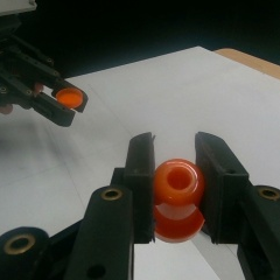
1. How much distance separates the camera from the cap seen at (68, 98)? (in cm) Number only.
26.8
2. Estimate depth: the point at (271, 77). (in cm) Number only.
45.2
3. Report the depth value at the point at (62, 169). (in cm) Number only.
30.0
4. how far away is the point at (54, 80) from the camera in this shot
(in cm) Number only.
28.1
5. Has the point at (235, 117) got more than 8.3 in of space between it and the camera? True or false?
True
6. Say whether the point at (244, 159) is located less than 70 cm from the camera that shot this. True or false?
True
